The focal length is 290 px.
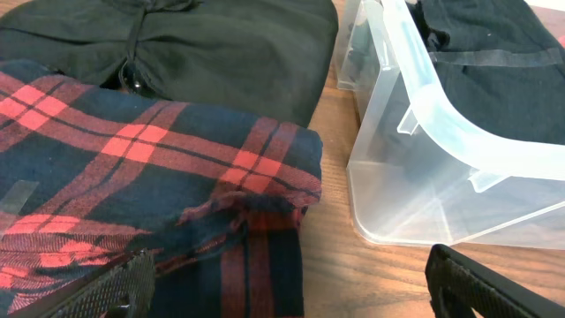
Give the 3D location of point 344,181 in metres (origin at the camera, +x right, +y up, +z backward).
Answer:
(0.051, -0.019, -0.245)

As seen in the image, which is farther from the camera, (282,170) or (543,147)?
(282,170)

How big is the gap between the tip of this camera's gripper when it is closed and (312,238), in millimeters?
121

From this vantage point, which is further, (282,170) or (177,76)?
(177,76)

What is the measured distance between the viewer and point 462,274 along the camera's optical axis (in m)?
0.07

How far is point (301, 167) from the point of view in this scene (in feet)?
0.62

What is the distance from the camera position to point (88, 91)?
8.48 inches

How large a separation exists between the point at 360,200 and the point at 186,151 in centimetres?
12.8

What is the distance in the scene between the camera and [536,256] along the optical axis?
22.8 cm

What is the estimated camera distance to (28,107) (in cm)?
19.5

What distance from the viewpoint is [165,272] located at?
155 millimetres

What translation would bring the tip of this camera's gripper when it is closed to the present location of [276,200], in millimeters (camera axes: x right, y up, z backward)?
(-4, 8, -84)

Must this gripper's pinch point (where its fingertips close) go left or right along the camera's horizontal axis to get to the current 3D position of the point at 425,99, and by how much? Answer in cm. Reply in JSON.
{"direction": "right", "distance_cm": 5.4}

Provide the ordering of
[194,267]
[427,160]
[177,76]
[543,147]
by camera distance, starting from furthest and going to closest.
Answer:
[177,76] → [194,267] → [427,160] → [543,147]

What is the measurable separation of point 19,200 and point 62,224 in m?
0.03

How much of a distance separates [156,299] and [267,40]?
0.22 metres

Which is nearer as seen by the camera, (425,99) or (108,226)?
(425,99)

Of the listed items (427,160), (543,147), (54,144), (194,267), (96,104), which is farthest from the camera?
(96,104)

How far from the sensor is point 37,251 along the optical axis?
14.5 centimetres

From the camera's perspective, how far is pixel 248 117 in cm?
20.6

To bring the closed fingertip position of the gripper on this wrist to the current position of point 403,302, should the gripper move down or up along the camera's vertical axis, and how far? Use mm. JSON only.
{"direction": "down", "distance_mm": 64}

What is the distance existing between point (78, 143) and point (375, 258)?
0.22m

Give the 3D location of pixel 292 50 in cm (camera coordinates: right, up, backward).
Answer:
(0.7, 10.1, -26.6)

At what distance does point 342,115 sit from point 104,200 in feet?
0.71

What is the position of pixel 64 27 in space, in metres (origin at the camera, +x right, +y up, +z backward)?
(-0.188, 0.113, -0.242)

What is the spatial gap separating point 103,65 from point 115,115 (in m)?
0.06

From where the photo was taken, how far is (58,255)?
14.6cm
